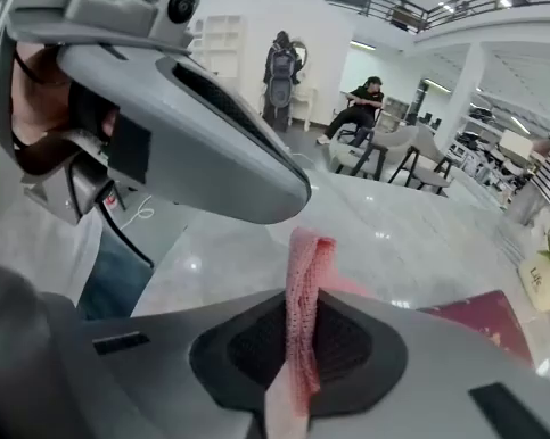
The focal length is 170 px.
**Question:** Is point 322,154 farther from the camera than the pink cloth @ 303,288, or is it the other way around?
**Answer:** point 322,154

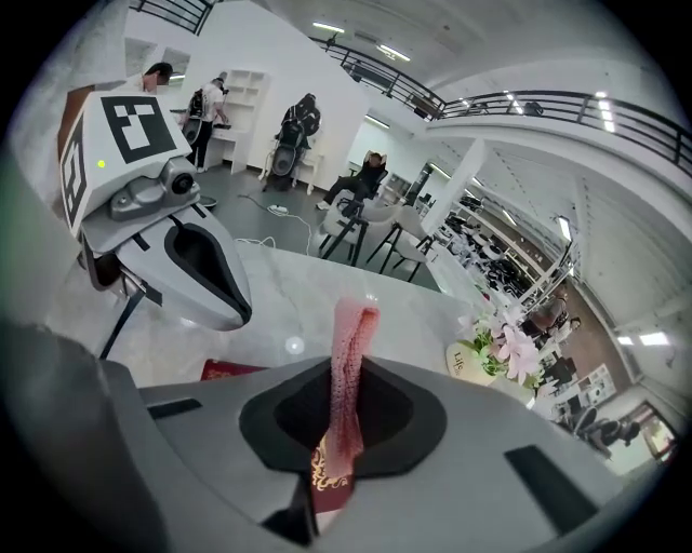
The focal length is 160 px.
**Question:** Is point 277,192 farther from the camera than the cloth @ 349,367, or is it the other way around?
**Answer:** point 277,192

